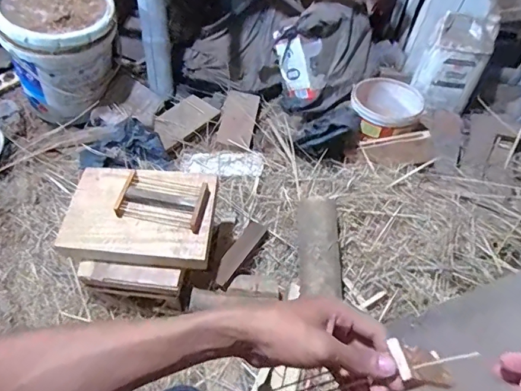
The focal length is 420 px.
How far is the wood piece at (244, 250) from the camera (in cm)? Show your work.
Edges: (262, 224), (215, 286)
True span ~ 16.8 cm
Apparent span = sqrt((262 - 215)**2 + (286 - 224)**2) = 78 px
Depth = focal length * true span / apparent span = 420 * 16.8 / 78 = 90.5 cm
